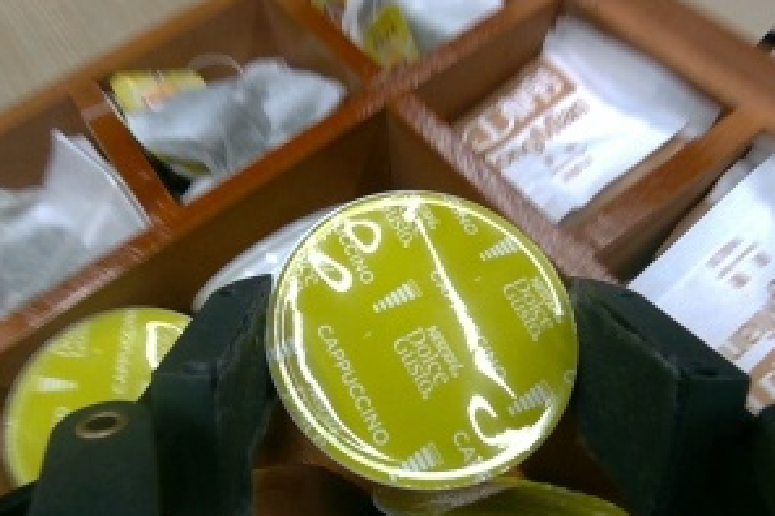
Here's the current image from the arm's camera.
### Which is more close to camera, the yellow-green foil-topped coffee capsule at pixel (421, 337) or the lid at pixel (92, 366)? Reply in plain English.
the yellow-green foil-topped coffee capsule

### How far are the lid at pixel (92, 366) and the yellow-green foil-topped coffee capsule at pixel (421, 337) from each other? Reply in plain English.
Just about 86 mm.

